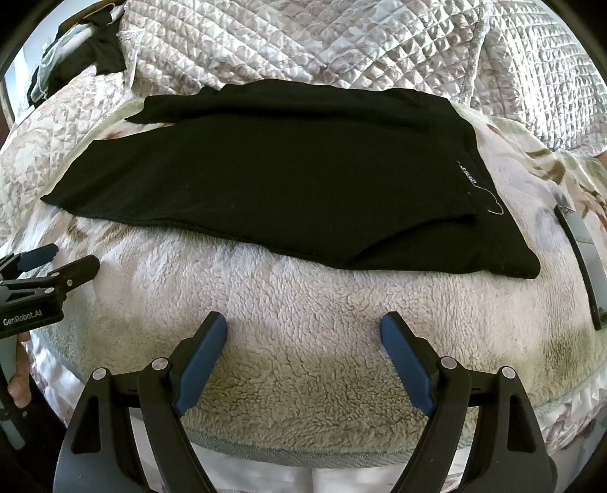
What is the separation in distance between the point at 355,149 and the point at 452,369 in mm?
181

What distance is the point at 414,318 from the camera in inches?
4.26

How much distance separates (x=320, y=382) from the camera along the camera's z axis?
95 millimetres

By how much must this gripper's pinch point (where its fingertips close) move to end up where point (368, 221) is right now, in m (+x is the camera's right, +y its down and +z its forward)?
(0.037, -0.056, 0.001)

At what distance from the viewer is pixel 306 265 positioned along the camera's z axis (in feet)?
0.423

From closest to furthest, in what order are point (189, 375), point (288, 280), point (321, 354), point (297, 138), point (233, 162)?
point (189, 375) < point (321, 354) < point (288, 280) < point (233, 162) < point (297, 138)

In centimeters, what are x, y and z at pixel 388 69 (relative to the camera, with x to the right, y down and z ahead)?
(16.7, -35.8, 32.1)

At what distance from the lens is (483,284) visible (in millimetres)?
115

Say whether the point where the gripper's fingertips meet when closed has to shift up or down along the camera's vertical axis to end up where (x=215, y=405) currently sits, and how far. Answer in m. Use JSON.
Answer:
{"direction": "down", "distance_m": 0.035}

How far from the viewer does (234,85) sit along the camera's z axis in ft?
1.086

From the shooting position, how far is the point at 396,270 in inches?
4.87

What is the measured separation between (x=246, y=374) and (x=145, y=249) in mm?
110

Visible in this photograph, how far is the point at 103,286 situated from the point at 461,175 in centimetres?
30.7

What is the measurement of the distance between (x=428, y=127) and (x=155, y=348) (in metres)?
0.327

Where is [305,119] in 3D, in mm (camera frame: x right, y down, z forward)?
(4, -151, 230)

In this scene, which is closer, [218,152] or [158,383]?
[158,383]

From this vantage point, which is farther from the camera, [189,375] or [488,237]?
[488,237]

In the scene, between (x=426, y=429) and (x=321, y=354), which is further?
(x=321, y=354)

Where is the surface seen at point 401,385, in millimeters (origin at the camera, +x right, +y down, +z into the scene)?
(47, 62, 91)

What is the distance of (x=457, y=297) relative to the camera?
0.112 meters

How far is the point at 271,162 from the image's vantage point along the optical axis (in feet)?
0.569

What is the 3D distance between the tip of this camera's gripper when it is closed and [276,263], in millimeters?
35

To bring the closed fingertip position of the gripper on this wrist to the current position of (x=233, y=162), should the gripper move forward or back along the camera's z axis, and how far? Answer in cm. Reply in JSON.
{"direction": "forward", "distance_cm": 4.8}

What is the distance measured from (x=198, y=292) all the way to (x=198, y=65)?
0.506 m

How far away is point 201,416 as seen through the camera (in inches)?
3.33

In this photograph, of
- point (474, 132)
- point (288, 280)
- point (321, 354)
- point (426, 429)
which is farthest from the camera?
point (474, 132)

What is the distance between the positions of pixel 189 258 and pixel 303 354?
0.089 meters
